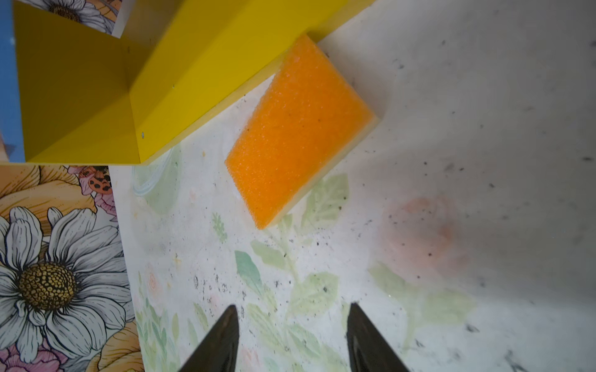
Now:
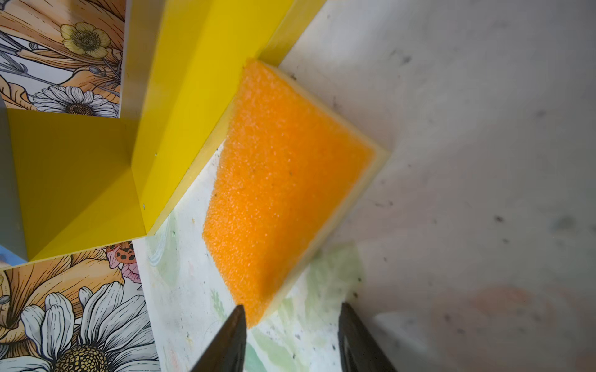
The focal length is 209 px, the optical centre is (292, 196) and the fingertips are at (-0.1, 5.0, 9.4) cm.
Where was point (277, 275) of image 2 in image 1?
[292, 188]
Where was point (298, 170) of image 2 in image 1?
[325, 118]
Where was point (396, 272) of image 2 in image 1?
[368, 192]
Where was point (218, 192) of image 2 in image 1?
[251, 128]
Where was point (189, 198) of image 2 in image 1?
[202, 134]
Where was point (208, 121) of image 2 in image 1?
[247, 70]
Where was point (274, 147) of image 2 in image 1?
[309, 101]
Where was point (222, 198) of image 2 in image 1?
[254, 132]
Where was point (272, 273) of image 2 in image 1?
[288, 188]
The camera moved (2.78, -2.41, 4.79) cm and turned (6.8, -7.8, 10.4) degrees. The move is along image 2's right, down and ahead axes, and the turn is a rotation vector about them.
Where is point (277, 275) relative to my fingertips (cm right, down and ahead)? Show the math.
In image 1: (292, 188)
Lens distortion: small, but non-square pixels can throw off triangulation
Estimated depth ~ 9.9 cm
Right of the camera ~ -0.7 cm
Down from the camera ~ 3.5 cm
Offset = (right, down, depth) - fingertips = (-0.7, 3.5, 9.9) - (-0.1, 5.0, 9.4) = (-0.6, -1.5, 0.5) cm
Between the fingers? maybe
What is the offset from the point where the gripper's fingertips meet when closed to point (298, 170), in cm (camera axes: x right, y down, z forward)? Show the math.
In image 1: (325, 118)
Lens distortion: small
Without the rotation = (325, 118) rotated by (-6.8, 7.8, -10.4) degrees = (341, 136)
Disparity in x = 341 - 298 = 43 px
Pixels from centre = 341 - 292 = 49 px
Depth = (focal length * move right - pixels from centre * move ahead) / disparity = (209 * 2.78 - 49 * 4.79) / 43 = (581.02 - 234.71) / 43 = 346.31 / 43 = 8.1 cm
Right of the camera = (x - centre x) * depth / focal length = (298 - 292) * 8.1 / 209 = 0.2 cm
Down from the camera = (y - centre y) * depth / focal length = (170 - 196) * 8.1 / 209 = -1.0 cm
Offset = (right, down, depth) - fingertips = (0.2, -1.0, 8.1) - (-0.1, 5.0, 9.4) = (0.3, -6.0, -1.3) cm
Between the fingers? no
